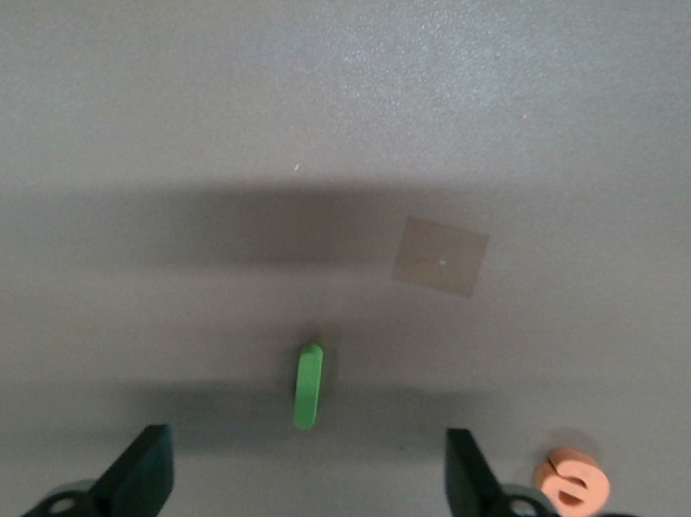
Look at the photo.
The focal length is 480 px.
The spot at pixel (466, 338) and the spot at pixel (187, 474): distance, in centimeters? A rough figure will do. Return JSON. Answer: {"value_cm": 13}
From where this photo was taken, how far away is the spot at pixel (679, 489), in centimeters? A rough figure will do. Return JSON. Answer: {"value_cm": 18}
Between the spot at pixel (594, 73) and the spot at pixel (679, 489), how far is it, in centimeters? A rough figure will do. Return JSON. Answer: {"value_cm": 16}
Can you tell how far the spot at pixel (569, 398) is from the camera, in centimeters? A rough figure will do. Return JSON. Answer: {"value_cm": 18}
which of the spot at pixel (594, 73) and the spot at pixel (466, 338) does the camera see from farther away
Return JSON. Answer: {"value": "spot at pixel (466, 338)"}
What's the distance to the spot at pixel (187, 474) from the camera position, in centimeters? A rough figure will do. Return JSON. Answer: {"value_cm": 20}
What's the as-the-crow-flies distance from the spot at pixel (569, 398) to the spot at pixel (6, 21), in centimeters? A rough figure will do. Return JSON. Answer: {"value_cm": 24}
